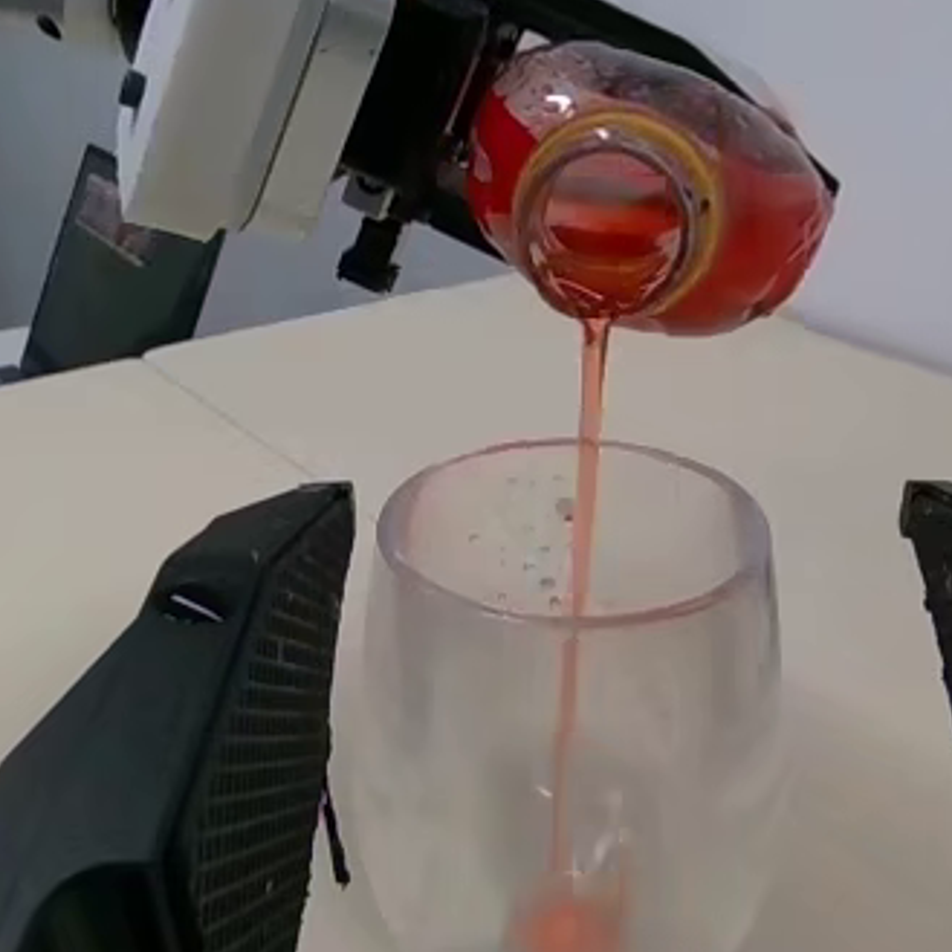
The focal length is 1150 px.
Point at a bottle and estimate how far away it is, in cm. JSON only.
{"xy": [658, 206], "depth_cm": 17.1}
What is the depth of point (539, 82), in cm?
18.3
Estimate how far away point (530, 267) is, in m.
0.18
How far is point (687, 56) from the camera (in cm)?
21.2
